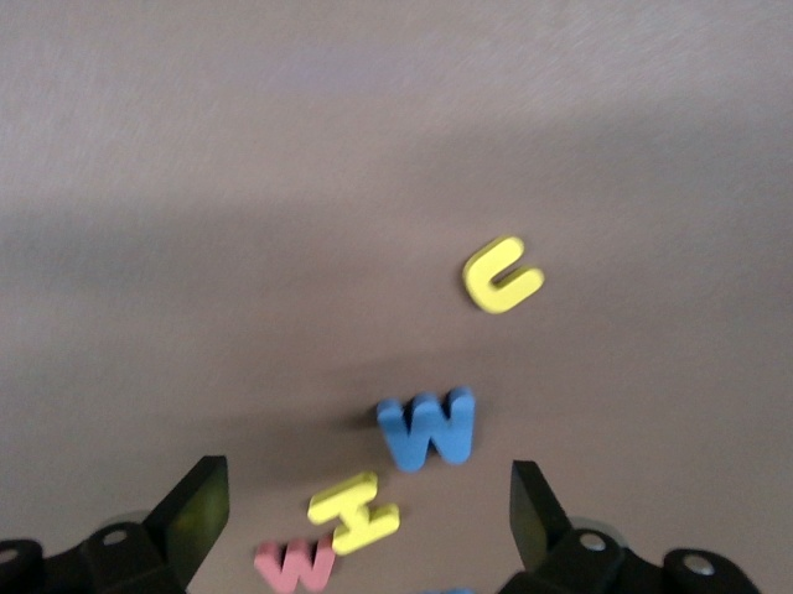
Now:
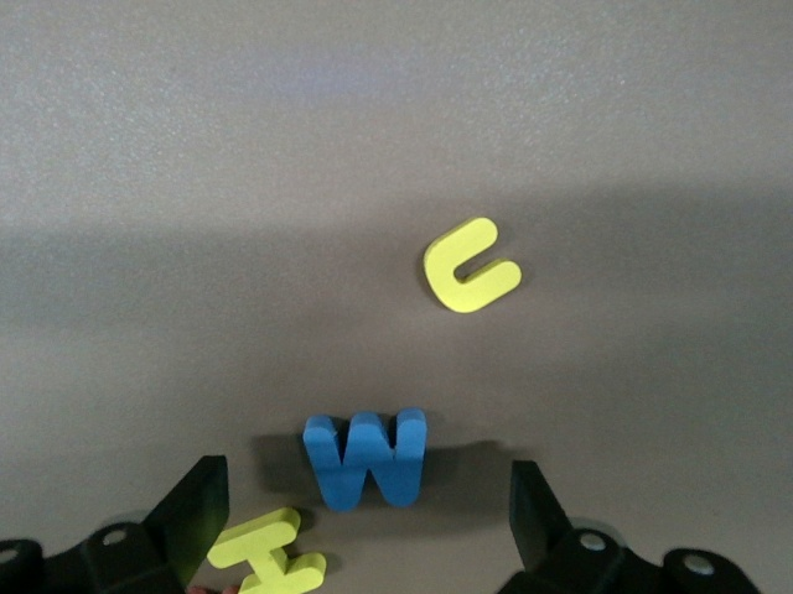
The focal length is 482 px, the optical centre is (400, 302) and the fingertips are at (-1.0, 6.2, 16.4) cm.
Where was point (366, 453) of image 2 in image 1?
[427, 425]
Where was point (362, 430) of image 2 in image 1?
[423, 407]
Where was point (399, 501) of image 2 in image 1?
[455, 460]
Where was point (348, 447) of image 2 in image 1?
[413, 421]
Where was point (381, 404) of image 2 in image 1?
[434, 381]
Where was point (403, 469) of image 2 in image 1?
[457, 436]
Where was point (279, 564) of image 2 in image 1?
[363, 515]
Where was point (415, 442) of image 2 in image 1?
[466, 414]
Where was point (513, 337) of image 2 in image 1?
[538, 326]
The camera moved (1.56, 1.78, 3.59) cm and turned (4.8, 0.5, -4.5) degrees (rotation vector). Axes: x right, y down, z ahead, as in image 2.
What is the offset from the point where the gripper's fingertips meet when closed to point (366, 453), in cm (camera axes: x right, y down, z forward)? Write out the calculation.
Same point in image 1: (427, 425)
Lens distortion: small
With the camera's turn undone = (427, 425) rotated by (-4.8, -0.5, 4.5) degrees = (412, 471)
Shift in x = 412 - 366 = 46 px
Pixels from centre = 412 - 400 = 12 px
Depth = (focal length * move right - pixels from centre * move ahead) / shift = (482 * 1.56 - 12 * 3.59) / 46 = (751.92 - 43.08) / 46 = 708.84 / 46 = 15.4 cm
Right of the camera = (x - centre x) * depth / focal length = (366 - 400) * 15.4 / 482 = -1.1 cm
Down from the camera = (y - centre y) * depth / focal length = (453 - 302) * 15.4 / 482 = 4.8 cm
From the fingertips = (right, down, depth) - fingertips = (-1.1, 4.8, 15.4) - (-1.0, 6.2, 16.4) = (-0.1, -1.4, -1.0) cm
Would closing now pinch that exact spot? maybe
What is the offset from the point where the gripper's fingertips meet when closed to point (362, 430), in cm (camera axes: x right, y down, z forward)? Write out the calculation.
Same point in image 1: (423, 407)
Lens distortion: small
With the camera's turn undone = (423, 407) rotated by (-4.8, -0.5, 4.5) degrees = (409, 451)
Shift in x = 409 - 362 = 47 px
Pixels from centre = 409 - 400 = 9 px
Depth = (focal length * move right - pixels from centre * move ahead) / shift = (482 * 1.56 - 9 * 3.59) / 47 = (751.92 - 32.31) / 47 = 719.61 / 47 = 15.3 cm
Right of the camera = (x - centre x) * depth / focal length = (362 - 400) * 15.3 / 482 = -1.2 cm
Down from the camera = (y - centre y) * depth / focal length = (430 - 302) * 15.3 / 482 = 4.1 cm
From the fingertips = (right, down, depth) - fingertips = (-1.2, 4.1, 15.3) - (-1.0, 6.2, 16.4) = (-0.2, -2.1, -1.1) cm
Would closing now pinch that exact spot? no
